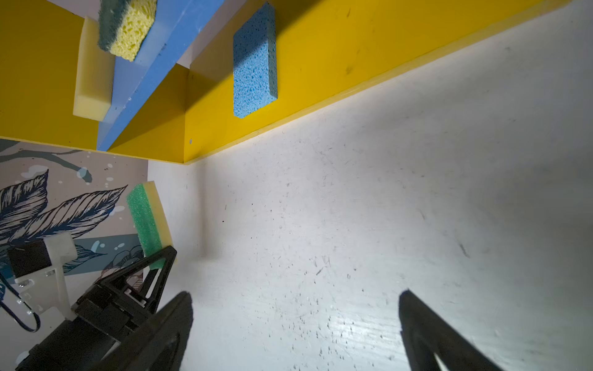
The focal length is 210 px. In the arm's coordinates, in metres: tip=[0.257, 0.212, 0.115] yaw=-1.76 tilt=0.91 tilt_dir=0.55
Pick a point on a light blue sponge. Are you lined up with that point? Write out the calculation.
Light blue sponge: at (254, 39)
Where the gripper would land if it went straight down: (379, 265)
Gap right in the image ≈ -0.134 m
Gap up in the image ≈ 0.251 m
Image right, in the arm's axes = (cos(yaw), sin(yaw)) = (cos(-1.76), sin(-1.76)) = (-0.188, -0.982)
Image up, in the arm's axes = (-sin(yaw), cos(yaw)) = (0.982, -0.188)
Move = gap right * image right + gap up * image up = -0.134 * (-0.188, -0.982) + 0.251 * (0.982, -0.188) = (0.272, 0.084) m
Target = tip + move = (0.257, 0.212) + (0.272, 0.084) = (0.529, 0.296) m
Distance to move = sqrt(0.272^2 + 0.084^2) = 0.285 m
Lined up (within 0.02 m)? 0.285 >= 0.02, so no
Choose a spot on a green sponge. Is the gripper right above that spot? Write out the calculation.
Green sponge: at (143, 198)
Where the gripper would land if it went straight down: (379, 265)
Gap right in the image ≈ -0.281 m
Gap up in the image ≈ 0.059 m
Image right, in the arm's axes = (cos(yaw), sin(yaw)) = (cos(-1.76), sin(-1.76)) = (-0.188, -0.982)
Image up, in the arm's axes = (-sin(yaw), cos(yaw)) = (0.982, -0.188)
Move = gap right * image right + gap up * image up = -0.281 * (-0.188, -0.982) + 0.059 * (0.982, -0.188) = (0.111, 0.265) m
Target = tip + move = (0.257, 0.212) + (0.111, 0.265) = (0.368, 0.477) m
Distance to move = sqrt(0.111^2 + 0.265^2) = 0.287 m
Lined up (within 0.02 m)? 0.287 >= 0.02, so no
